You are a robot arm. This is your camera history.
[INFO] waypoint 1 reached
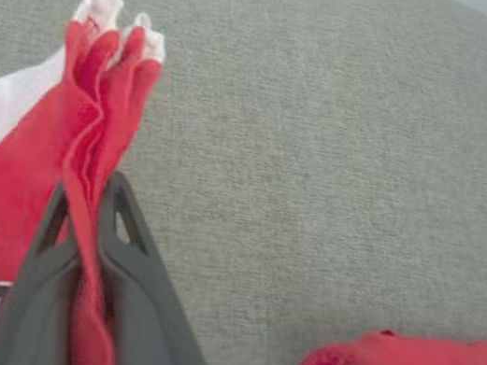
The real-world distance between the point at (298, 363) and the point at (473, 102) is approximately 0.175 meters.
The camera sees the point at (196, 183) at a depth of 0.175 meters.
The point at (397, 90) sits 0.246 meters from the camera.
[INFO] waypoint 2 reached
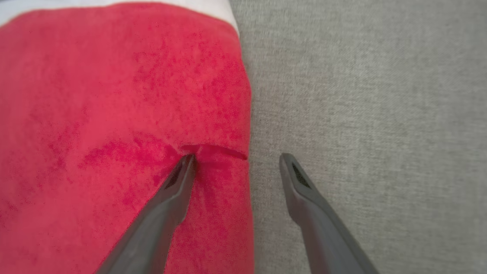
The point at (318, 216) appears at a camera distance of 0.073 meters.
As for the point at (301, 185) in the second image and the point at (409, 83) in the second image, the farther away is the point at (409, 83) in the second image.
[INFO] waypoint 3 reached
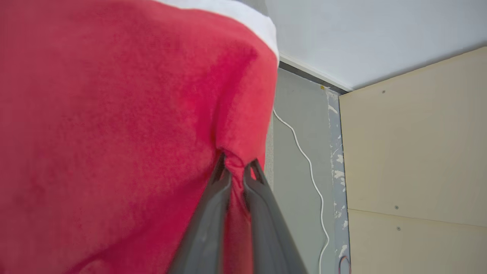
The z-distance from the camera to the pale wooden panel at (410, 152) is 0.629 meters.
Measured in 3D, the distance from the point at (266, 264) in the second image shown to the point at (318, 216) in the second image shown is 0.051 meters.
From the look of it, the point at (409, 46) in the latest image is 0.562 meters from the camera.
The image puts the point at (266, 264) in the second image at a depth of 0.104 meters.
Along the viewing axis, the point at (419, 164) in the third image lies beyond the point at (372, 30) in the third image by 0.081 meters.
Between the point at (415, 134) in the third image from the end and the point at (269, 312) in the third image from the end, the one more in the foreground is the point at (269, 312) in the third image from the end.
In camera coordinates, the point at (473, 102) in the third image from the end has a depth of 0.272 meters.
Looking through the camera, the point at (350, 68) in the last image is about 0.688 meters away.
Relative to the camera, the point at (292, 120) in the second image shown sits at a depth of 0.115 meters.
